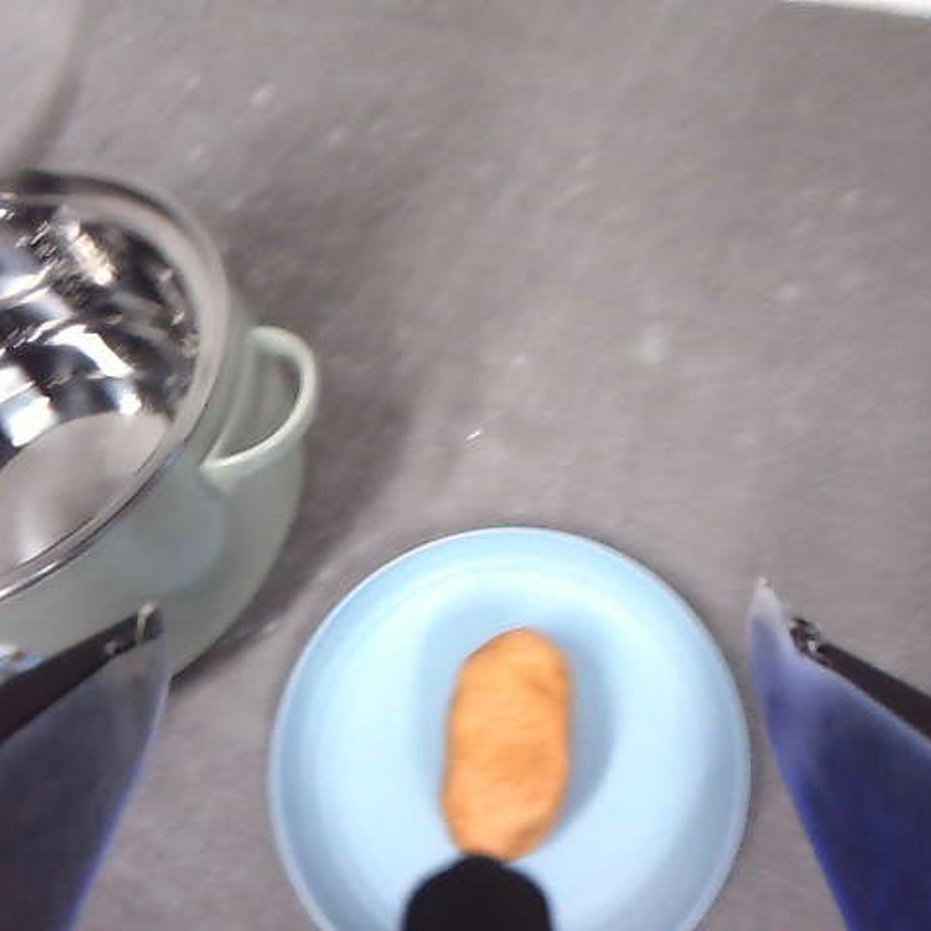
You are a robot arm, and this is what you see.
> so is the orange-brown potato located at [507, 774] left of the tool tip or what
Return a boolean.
false
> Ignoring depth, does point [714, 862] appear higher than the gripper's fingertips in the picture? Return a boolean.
False.
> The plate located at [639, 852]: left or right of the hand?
In the photo, the plate located at [639, 852] is found to the right of the gripper.
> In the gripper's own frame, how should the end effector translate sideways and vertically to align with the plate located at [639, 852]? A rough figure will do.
In gripper coordinates, pointing the fingers straight at the plate located at [639, 852] calls for a shift of 7 cm right and 21 cm down.
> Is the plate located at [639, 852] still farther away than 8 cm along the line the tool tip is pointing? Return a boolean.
true
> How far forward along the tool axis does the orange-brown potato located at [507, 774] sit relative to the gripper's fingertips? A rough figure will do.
Depth-wise, along the approach, the orange-brown potato located at [507, 774] lies in front of the fingers by 15 cm.
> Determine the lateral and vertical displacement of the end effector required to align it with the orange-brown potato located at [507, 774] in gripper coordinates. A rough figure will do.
The sideways and vertical offset from the gripper's axis to the orange-brown potato located at [507, 774] is 2 cm right and 16 cm down.
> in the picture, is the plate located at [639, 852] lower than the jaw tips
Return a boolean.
True.
